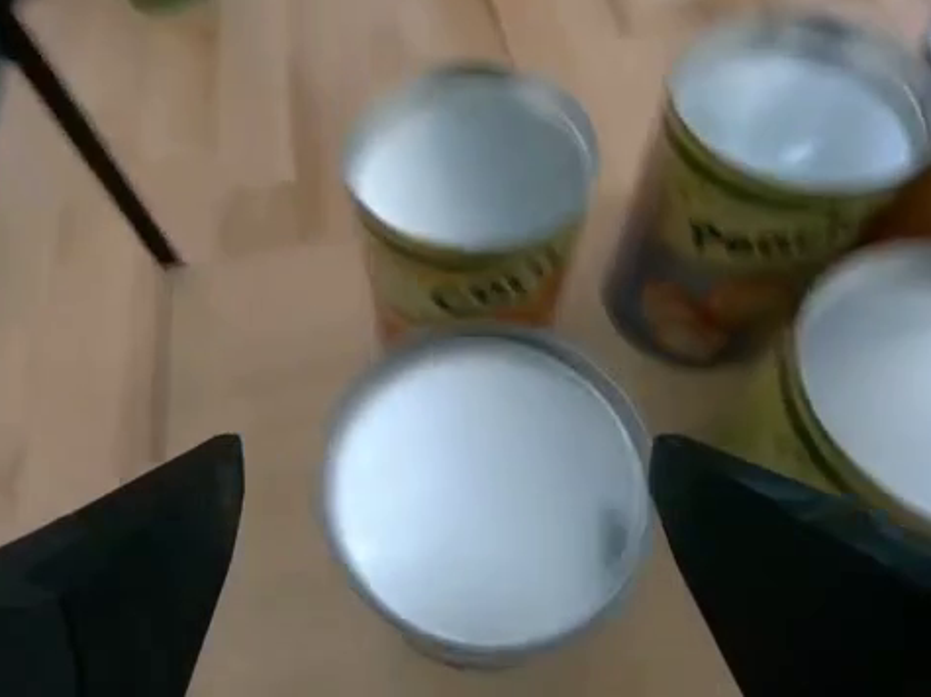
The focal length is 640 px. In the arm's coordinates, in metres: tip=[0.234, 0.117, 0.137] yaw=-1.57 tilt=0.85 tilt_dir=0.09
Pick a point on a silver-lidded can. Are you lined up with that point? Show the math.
Silver-lidded can: at (483, 492)
Where the gripper would land if lowered vertically: (460, 494)
Gap right in the picture ≈ 0.004 m
Gap up in the picture ≈ 0.000 m
Picture right, in the arm's axes = (cos(yaw), sin(yaw)) = (cos(-1.57), sin(-1.57)) = (0.001, -1.000)
Picture up, in the arm's axes = (-sin(yaw), cos(yaw)) = (1.000, 0.001)
Move = gap right × picture right + gap up × picture up = 0.004 × (0.001, -1.000) + 0.000 × (1.000, 0.001) = (0.000, -0.004) m
Goal = tip + move = (0.234, 0.117) + (0.000, -0.004) = (0.234, 0.113) m
Distance to move = √(0.000² + (-0.004)²) = 0.004 m
Lined up (within 0.02 m)? 0.004 < 0.02, so yes
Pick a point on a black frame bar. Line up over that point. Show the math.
Black frame bar: at (69, 122)
Where the gripper would land if lowered vertically: (460, 494)
Gap right in the picture ≈ -0.124 m
Gap up in the picture ≈ 0.128 m
Picture right, in the arm's axes = (cos(yaw), sin(yaw)) = (cos(-1.57), sin(-1.57)) = (0.001, -1.000)
Picture up, in the arm's axes = (-sin(yaw), cos(yaw)) = (1.000, 0.001)
Move = gap right × picture right + gap up × picture up = -0.124 × (0.001, -1.000) + 0.128 × (1.000, 0.001) = (0.128, 0.124) m
Goal = tip + move = (0.234, 0.117) + (0.128, 0.124) = (0.362, 0.241) m
Distance to move = √(0.128² + 0.124²) = 0.178 m
Lined up to begin with (within 0.02 m)? 0.178 ≥ 0.02, so no
